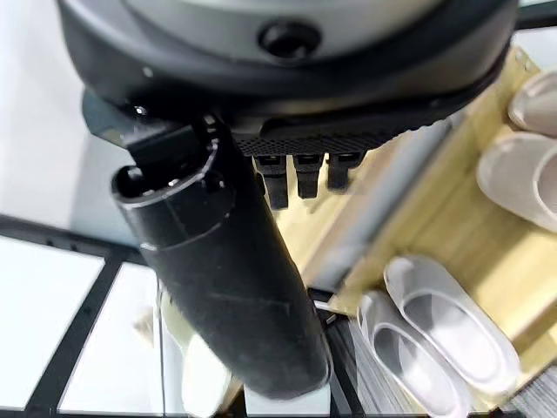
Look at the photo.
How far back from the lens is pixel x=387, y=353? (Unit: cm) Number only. 37.5
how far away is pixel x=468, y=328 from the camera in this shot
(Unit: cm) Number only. 32.9
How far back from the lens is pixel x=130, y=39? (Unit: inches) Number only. 1.6
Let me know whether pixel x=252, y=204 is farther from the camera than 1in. yes
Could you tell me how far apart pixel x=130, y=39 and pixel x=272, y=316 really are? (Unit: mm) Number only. 68
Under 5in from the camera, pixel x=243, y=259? yes
